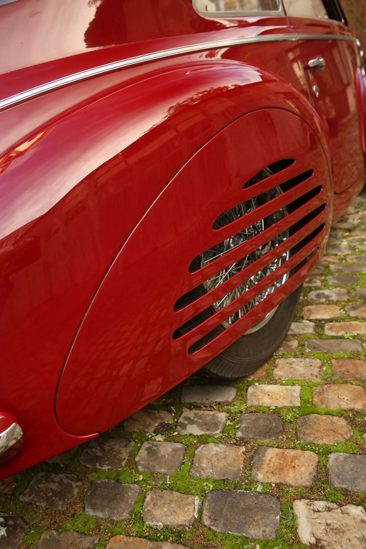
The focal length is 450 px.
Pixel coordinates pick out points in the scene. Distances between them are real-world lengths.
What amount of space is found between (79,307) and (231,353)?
2.94ft

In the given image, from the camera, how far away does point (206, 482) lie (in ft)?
5.08

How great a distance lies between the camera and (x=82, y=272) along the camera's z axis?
121 centimetres

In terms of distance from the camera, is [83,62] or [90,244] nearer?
[90,244]

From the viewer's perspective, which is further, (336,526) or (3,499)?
(3,499)

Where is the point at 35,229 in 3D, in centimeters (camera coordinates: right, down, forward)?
(-38, -11, 115)

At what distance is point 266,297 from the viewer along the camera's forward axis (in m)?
1.92

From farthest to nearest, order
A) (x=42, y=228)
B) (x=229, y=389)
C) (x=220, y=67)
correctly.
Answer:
(x=229, y=389)
(x=220, y=67)
(x=42, y=228)

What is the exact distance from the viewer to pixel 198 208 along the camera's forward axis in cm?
144

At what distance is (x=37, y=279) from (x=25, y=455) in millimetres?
518

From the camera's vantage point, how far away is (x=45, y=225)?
116 centimetres

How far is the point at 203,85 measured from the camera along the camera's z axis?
151cm

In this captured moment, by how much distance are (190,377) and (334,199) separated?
1385 millimetres

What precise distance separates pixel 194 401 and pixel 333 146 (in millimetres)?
1660

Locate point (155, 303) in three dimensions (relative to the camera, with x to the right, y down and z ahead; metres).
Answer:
(-0.08, 0.09, 1.38)

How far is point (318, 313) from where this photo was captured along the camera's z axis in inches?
99.2

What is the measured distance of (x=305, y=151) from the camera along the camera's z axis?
1.95 metres

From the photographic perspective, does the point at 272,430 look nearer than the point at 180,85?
No

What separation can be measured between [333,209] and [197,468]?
1.78 metres

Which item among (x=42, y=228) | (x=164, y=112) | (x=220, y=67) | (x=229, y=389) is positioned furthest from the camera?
(x=229, y=389)

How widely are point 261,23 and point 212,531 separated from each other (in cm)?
215

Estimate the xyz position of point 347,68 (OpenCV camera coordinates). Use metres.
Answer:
(1.10, -1.38, 3.03)

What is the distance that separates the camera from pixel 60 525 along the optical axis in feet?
4.81
